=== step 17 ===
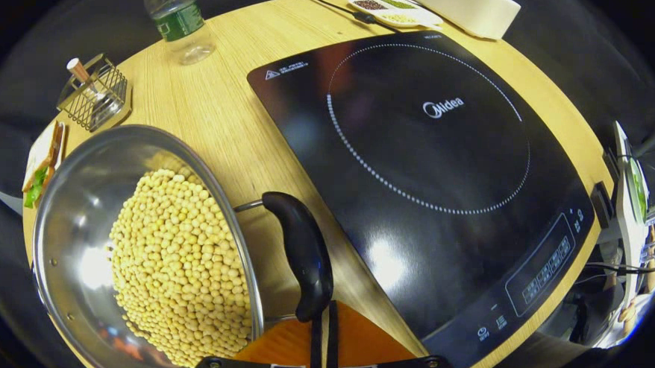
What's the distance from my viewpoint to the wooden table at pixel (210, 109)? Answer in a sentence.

The camera depth at the wooden table at pixel (210, 109) is 22.0 centimetres.

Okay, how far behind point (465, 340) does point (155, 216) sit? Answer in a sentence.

In this image, point (155, 216) is behind point (465, 340) by roughly 6.9 centimetres.

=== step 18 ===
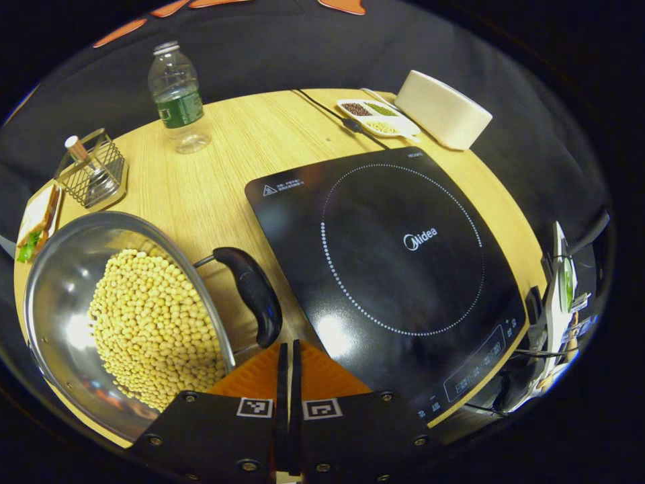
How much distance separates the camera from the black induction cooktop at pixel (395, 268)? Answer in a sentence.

The camera depth at the black induction cooktop at pixel (395, 268) is 16.3 centimetres.

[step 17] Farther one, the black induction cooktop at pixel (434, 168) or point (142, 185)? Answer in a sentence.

Between the black induction cooktop at pixel (434, 168) and point (142, 185), the one lying at greater depth is point (142, 185).

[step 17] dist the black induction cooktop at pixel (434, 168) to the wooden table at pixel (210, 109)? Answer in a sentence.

From the black induction cooktop at pixel (434, 168) to the wooden table at pixel (210, 109) it is 22.1 centimetres.

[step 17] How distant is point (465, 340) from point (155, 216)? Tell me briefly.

Point (155, 216) and point (465, 340) are 24.8 centimetres apart.

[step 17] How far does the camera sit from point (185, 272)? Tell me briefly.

The depth of point (185, 272) is 14.6 centimetres.

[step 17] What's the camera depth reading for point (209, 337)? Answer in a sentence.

The distance between the camera and point (209, 337) comes out to 12.6 centimetres.

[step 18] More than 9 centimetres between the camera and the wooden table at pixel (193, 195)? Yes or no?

Yes

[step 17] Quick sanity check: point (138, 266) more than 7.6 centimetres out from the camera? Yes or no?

Yes

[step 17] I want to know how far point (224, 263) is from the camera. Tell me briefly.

The camera depth at point (224, 263) is 15.1 centimetres.

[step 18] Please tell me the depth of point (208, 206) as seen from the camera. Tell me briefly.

The depth of point (208, 206) is 21.4 centimetres.

